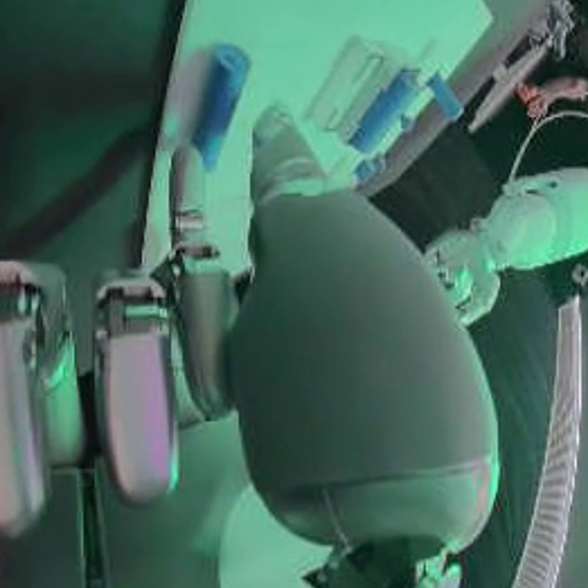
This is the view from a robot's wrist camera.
Quick sanity check: the surface at [111, 41] more than 200 mm out from the camera?
No.
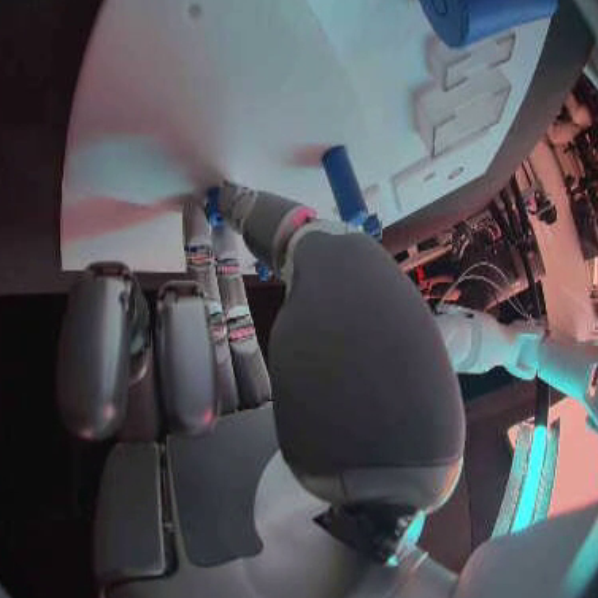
Quick sanity check: the surface at [367, 165] more than 400 mm out from the camera?
No.
